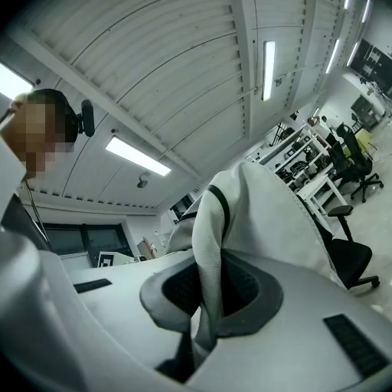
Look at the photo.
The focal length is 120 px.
**How far apart, point to point, are the surface at [138, 179] and the surface at [163, 116], in meters? Roughly is fine.**
1.4 metres

**Please give distance of the surface at [185, 170] from the surface at [166, 206]. [meters] Roughly is fine.**
1.5 metres

**I'm wondering how far the surface at [181, 108] is from the surface at [115, 212]. [meters] Roughly is fine.**
2.7 metres

**depth of the surface at [115, 212]
[meters] Roughly is fine.**
2.7 metres

**How far from the camera would you say the surface at [166, 206] is, in meters? Roughly is fine.**
3.9 metres

